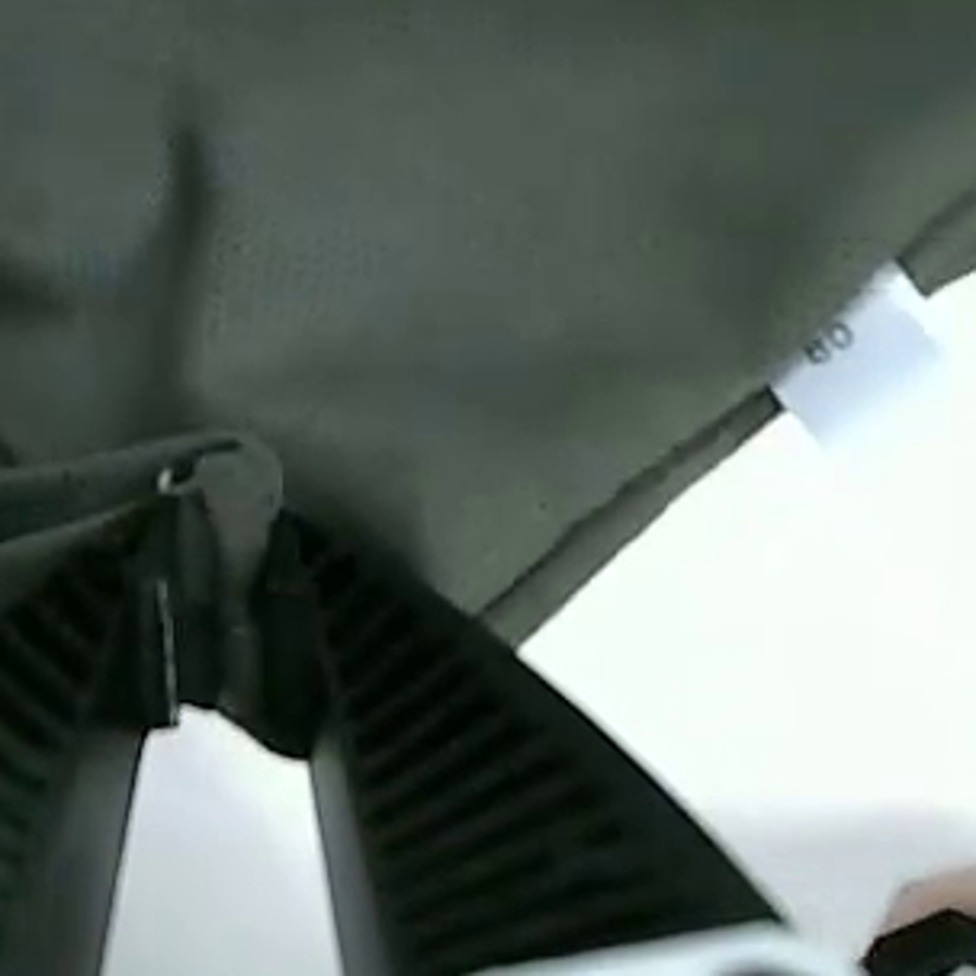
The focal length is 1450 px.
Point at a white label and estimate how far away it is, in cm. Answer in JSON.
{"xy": [862, 364], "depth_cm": 17.9}
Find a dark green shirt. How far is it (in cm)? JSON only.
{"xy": [341, 52], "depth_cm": 15.6}
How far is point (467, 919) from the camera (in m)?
0.084
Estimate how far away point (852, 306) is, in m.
0.171
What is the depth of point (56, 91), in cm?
15.5
